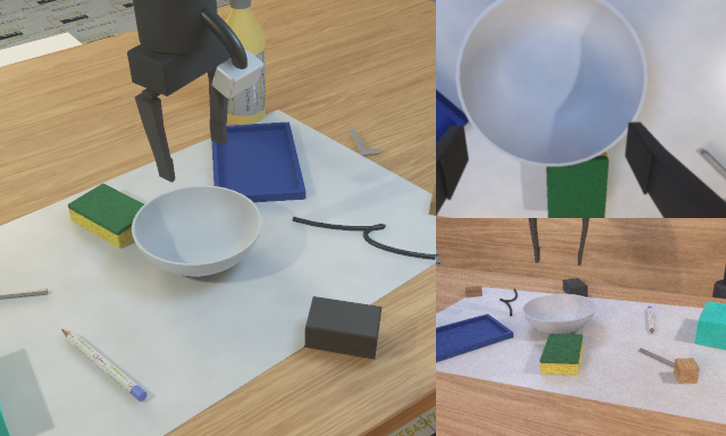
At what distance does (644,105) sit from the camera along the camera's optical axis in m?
0.27

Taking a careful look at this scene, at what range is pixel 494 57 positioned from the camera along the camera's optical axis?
224 millimetres

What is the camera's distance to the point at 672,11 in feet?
0.77

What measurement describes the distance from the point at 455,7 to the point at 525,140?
5.24 inches

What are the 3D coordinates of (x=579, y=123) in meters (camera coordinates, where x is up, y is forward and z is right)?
(-0.014, 0.256, -0.002)

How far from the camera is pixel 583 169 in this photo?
0.27 metres

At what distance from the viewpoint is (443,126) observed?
0.26 m

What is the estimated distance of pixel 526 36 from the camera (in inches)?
8.97

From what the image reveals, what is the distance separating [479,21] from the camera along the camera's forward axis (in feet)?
0.60

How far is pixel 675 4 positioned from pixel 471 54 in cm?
17.6

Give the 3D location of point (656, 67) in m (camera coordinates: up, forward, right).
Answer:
(0.039, 0.254, 0.069)

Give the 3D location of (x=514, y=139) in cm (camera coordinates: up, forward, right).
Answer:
(-2.8, 24.0, -6.1)

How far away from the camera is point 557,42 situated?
0.765 ft

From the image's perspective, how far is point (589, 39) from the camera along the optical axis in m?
0.23
